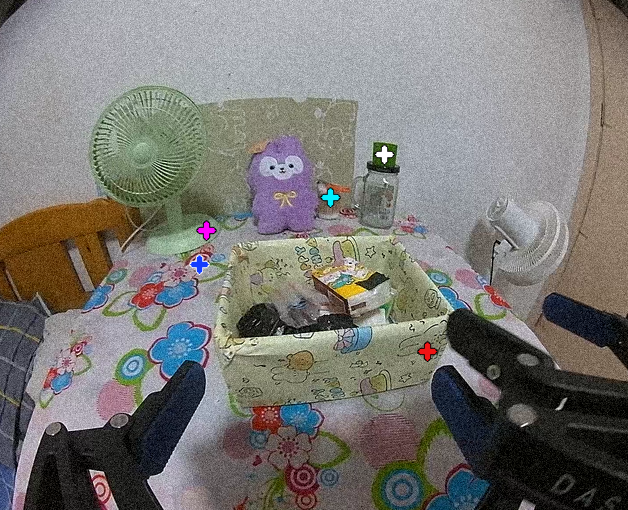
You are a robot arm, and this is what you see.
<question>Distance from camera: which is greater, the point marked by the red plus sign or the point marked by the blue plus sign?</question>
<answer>point marked by the blue plus sign</answer>
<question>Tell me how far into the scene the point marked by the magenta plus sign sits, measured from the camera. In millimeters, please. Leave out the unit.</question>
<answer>536</answer>
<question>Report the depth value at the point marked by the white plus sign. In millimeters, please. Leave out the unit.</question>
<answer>521</answer>
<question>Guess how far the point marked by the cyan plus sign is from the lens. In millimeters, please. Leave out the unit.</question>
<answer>596</answer>
